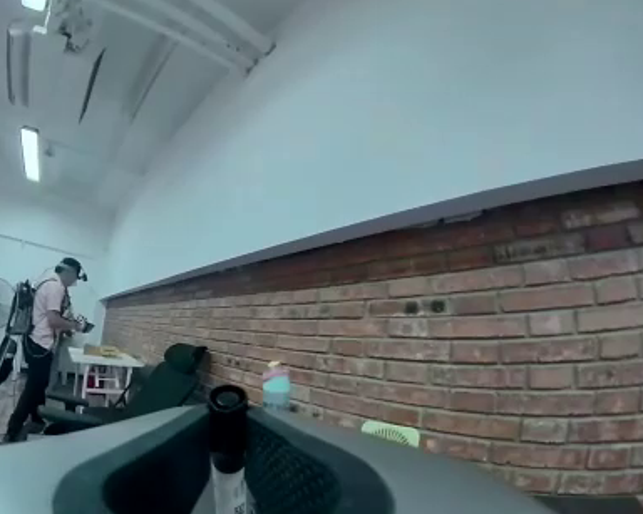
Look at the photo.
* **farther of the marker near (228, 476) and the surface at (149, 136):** The surface at (149, 136)
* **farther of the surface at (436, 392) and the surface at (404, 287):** The surface at (404, 287)
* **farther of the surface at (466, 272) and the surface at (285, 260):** The surface at (285, 260)
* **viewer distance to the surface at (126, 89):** 68.5 inches
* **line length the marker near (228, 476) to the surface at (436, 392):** 27.5 inches
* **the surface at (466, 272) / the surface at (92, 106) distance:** 131.0 inches
